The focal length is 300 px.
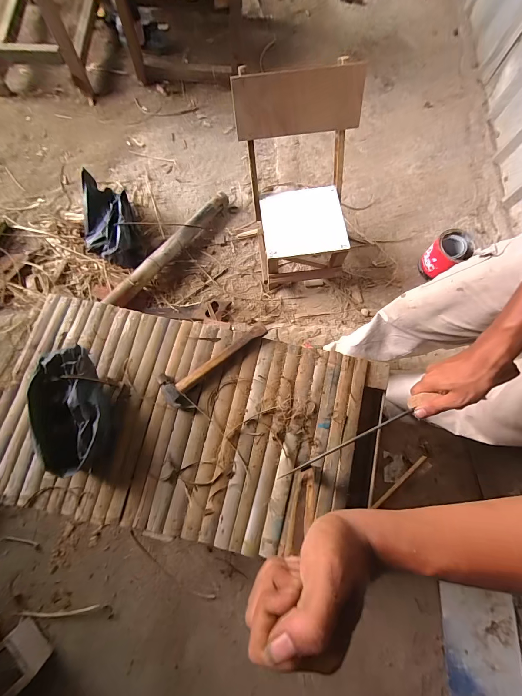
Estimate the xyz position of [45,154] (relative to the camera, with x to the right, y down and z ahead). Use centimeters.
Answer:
(-99.4, -89.2, 136.2)

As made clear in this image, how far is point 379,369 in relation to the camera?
629 mm

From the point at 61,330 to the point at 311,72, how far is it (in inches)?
38.07

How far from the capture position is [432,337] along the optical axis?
0.64 metres

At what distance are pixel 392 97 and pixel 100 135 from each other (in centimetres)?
143.9

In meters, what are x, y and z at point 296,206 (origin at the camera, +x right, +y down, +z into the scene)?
(0.130, -0.512, 1.070)

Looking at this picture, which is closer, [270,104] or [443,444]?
[270,104]

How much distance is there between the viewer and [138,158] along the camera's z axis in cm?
135.5

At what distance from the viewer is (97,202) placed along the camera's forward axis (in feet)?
4.00

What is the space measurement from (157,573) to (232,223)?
4.268ft

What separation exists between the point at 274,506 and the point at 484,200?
5.273ft

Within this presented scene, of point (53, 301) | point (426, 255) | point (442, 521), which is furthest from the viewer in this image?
point (426, 255)

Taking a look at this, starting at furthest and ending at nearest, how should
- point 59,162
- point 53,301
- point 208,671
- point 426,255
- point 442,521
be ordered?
point 59,162 → point 426,255 → point 208,671 → point 53,301 → point 442,521

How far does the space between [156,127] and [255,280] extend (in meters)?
0.93

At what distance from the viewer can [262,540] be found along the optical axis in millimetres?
539

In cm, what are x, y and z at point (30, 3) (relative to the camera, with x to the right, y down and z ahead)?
(-114.8, -171.5, 146.8)

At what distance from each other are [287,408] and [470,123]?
1.80 meters

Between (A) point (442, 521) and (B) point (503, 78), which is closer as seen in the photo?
(A) point (442, 521)

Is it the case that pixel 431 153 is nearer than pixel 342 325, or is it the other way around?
pixel 342 325

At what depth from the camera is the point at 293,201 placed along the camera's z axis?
107.0 cm

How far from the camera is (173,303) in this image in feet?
3.82

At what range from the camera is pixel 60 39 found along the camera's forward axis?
4.045 feet

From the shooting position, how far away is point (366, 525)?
225 millimetres
